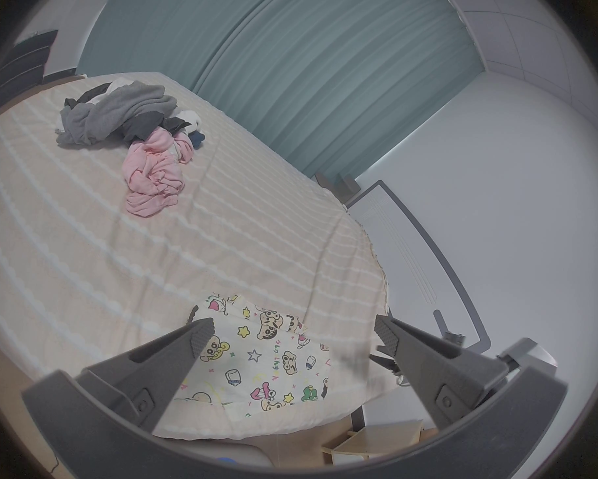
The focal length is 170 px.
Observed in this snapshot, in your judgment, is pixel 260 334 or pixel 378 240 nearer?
pixel 260 334

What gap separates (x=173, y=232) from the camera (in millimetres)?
314

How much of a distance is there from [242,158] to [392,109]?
4.938 feet

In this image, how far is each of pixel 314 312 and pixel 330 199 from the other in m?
0.997

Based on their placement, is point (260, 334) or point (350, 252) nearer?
point (260, 334)

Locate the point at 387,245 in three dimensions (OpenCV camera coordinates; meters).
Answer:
(0.624, 0.044, 1.125)

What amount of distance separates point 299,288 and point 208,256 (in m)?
0.285

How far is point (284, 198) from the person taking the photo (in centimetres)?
81.3

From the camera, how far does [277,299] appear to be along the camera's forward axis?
0.429 meters

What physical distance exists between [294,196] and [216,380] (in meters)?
0.859

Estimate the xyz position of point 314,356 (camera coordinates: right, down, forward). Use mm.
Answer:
(39, 277, 355)

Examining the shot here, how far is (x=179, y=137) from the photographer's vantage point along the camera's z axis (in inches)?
15.07

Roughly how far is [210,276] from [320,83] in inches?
61.20

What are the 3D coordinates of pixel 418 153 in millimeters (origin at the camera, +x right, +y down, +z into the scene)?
(1086, -768, 1242)

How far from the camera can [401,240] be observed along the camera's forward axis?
1.053 metres

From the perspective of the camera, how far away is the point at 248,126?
1.244 metres

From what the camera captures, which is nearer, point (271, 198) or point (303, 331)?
point (303, 331)

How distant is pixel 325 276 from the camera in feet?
2.134

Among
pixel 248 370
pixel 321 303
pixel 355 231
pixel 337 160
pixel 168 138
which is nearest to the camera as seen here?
pixel 248 370

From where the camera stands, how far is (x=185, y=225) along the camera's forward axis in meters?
0.346

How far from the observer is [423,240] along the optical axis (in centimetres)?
93.7

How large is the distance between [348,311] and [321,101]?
1524 mm

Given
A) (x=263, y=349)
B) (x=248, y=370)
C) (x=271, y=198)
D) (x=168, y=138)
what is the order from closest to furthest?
(x=248, y=370) < (x=263, y=349) < (x=168, y=138) < (x=271, y=198)
